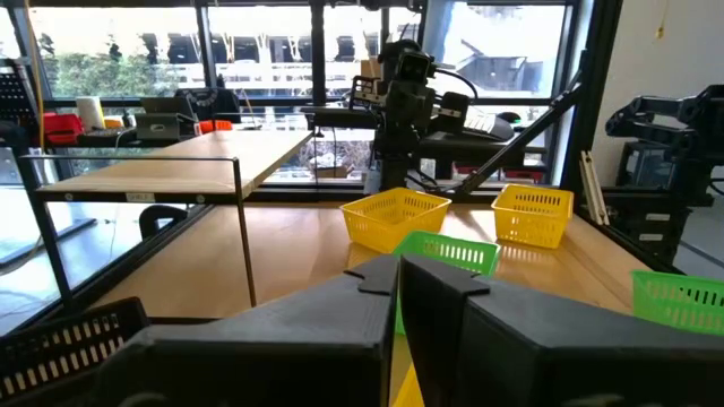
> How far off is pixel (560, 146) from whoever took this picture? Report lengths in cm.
Approx. 81.0cm.
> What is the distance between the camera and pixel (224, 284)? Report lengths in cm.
Approx. 50.1cm.
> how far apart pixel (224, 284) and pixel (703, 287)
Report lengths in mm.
Approx. 570mm.
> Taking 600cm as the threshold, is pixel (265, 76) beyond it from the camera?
No.
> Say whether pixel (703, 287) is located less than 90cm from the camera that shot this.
Yes.
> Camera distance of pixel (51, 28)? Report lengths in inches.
Approx. 96.9in.
